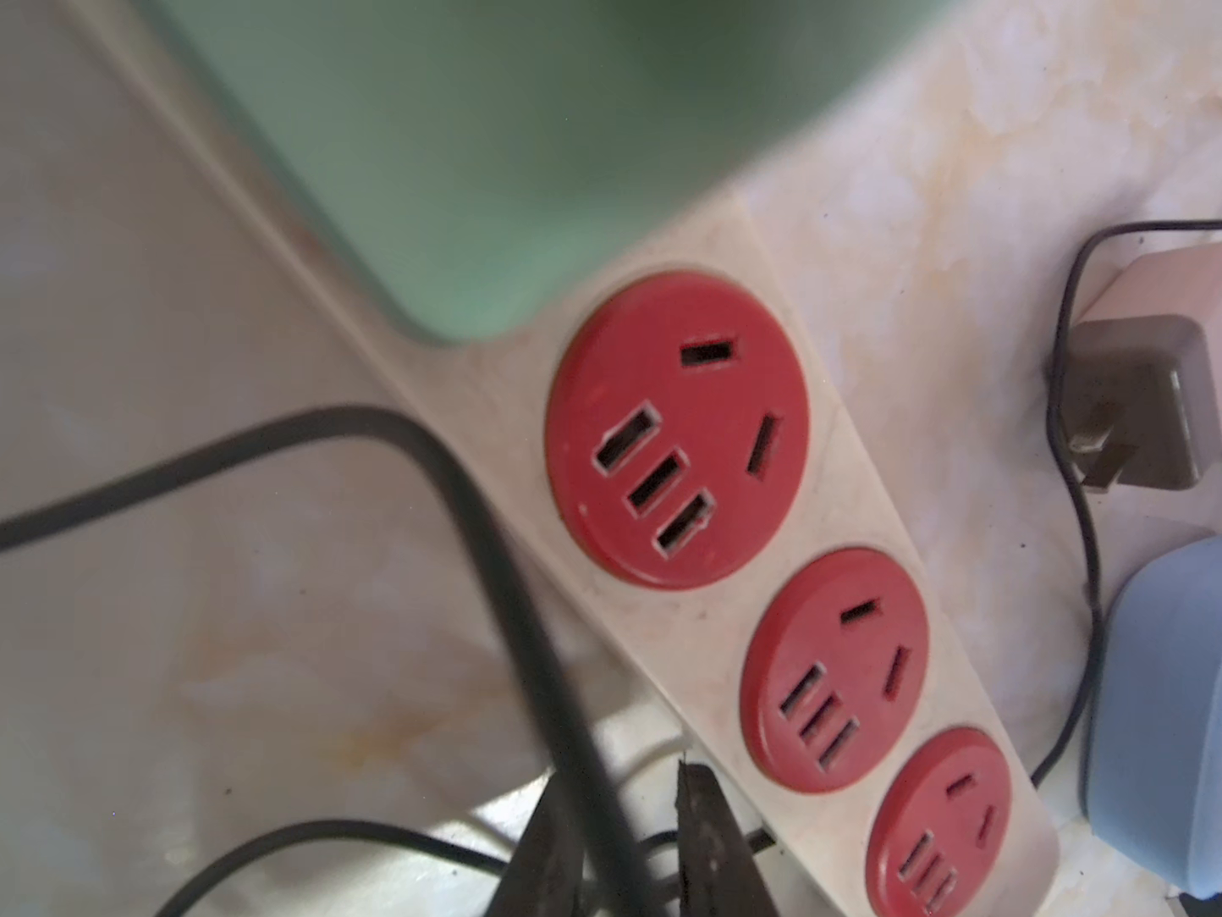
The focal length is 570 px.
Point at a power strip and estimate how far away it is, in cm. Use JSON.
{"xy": [866, 831], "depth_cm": 10.5}
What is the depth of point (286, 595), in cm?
8.3
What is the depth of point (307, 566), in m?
0.08
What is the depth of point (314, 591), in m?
0.08
